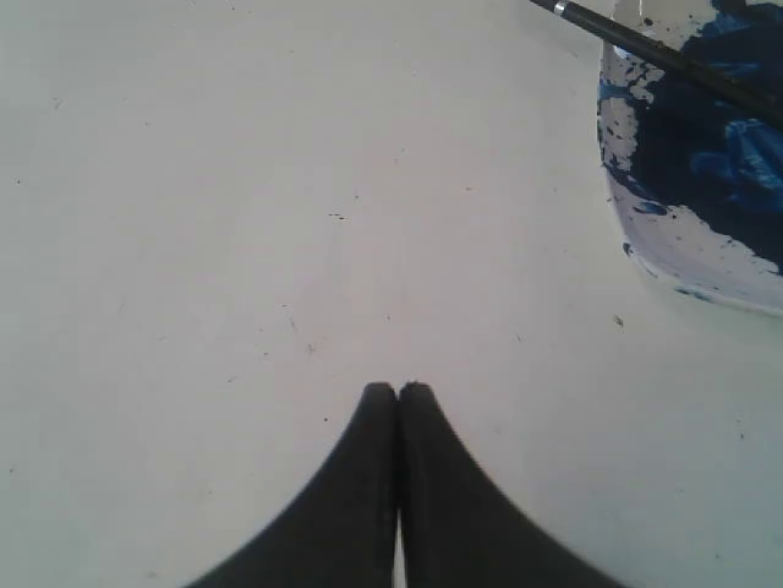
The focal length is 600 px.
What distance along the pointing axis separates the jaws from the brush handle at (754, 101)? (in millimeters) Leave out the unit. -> 198
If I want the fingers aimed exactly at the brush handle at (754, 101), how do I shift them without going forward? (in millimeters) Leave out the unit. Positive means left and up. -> (-172, 44)
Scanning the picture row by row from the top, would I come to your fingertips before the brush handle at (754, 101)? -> no
